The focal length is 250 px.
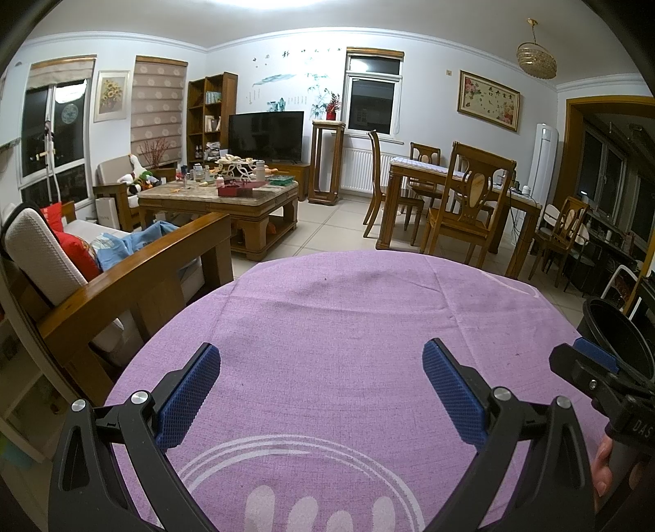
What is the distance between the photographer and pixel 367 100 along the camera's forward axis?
2915 millimetres

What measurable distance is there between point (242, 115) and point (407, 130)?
2358 millimetres

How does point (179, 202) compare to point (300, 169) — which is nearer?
point (179, 202)

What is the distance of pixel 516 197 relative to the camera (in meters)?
1.512

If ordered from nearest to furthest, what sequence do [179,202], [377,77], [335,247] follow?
[179,202] → [335,247] → [377,77]

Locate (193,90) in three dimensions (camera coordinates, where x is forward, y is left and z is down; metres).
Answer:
(3.012, 2.165, -3.100)

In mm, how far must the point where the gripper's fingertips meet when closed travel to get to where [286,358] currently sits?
75

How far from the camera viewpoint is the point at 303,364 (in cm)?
18.9

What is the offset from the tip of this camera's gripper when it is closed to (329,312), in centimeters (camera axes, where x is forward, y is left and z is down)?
(11.2, -0.7, 0.1)

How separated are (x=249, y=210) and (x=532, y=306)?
5.308 feet

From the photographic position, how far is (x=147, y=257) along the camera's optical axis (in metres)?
0.648

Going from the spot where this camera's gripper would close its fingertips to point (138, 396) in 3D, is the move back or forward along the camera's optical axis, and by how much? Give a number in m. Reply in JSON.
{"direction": "back", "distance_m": 0.068}

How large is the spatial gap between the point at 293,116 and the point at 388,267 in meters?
3.362

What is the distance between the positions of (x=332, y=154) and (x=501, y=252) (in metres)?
2.497

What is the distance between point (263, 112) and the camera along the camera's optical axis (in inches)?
117.30

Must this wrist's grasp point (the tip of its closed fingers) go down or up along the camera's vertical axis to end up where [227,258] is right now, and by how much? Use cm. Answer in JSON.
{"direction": "up", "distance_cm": 10.9}

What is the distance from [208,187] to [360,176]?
7.205 ft

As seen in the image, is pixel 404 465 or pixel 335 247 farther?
pixel 335 247

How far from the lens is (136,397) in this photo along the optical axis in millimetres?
61

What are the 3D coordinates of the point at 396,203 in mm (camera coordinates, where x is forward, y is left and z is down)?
(1918, -594, -568)

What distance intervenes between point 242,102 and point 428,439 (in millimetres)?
4468

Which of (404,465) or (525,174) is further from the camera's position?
(525,174)

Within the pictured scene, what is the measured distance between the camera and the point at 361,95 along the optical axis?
289.9 centimetres

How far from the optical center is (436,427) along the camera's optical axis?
14.8cm

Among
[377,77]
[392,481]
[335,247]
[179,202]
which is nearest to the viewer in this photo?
[392,481]

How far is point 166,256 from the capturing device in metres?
0.711

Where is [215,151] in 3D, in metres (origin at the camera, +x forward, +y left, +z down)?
(3.420, 1.694, -1.951)
